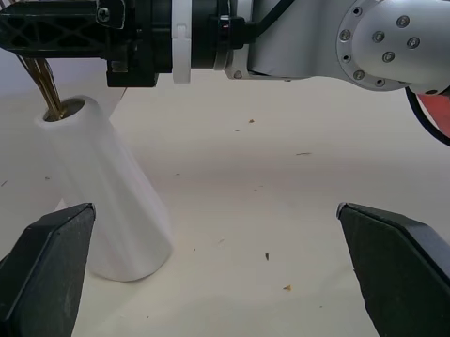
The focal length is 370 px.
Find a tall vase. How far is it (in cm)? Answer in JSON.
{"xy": [98, 172], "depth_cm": 25.4}
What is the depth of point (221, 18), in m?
0.20
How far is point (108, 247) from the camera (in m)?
0.29
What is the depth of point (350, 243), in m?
0.10
